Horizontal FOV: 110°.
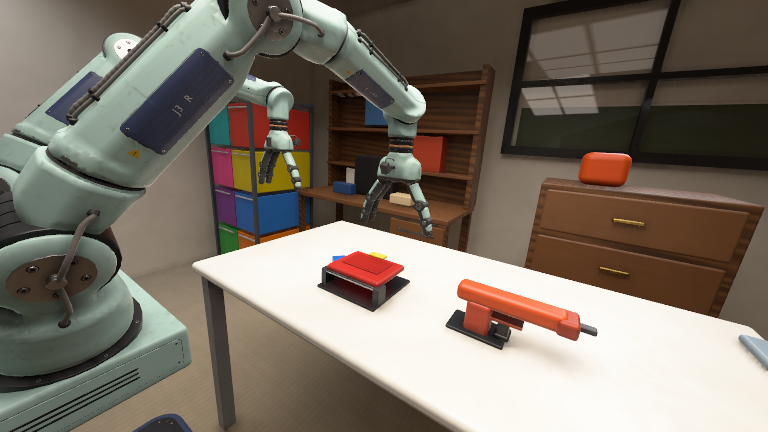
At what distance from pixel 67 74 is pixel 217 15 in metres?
2.452

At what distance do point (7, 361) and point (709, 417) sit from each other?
108.1cm

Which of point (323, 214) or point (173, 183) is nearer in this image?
point (173, 183)

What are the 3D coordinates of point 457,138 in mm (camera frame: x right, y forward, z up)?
(572, 2104, 603)

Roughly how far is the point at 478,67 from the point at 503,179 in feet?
3.245

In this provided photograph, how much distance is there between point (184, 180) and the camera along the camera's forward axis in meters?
2.415

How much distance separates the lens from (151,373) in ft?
1.431

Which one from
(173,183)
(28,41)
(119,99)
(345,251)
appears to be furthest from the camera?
(173,183)

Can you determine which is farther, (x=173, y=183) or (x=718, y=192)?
(x=173, y=183)

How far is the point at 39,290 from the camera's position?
1.004 ft

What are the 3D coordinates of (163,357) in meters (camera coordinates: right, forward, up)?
(-0.364, 0.446, -0.234)

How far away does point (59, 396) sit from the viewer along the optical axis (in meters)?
0.352

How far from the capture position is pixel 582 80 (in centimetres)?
192.2

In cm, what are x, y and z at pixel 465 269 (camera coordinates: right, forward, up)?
(31.6, 104.8, -20.7)

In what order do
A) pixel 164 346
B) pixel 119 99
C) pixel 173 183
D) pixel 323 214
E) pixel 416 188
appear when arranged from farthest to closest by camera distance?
1. pixel 323 214
2. pixel 173 183
3. pixel 416 188
4. pixel 164 346
5. pixel 119 99

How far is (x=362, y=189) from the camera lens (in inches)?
91.03

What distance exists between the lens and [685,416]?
49.4 centimetres

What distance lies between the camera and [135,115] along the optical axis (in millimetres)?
304

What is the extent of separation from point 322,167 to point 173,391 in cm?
271.6

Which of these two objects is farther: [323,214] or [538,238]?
[323,214]

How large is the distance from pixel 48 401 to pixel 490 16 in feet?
9.671

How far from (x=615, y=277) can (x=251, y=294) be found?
161.6cm

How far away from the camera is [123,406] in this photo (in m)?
1.198
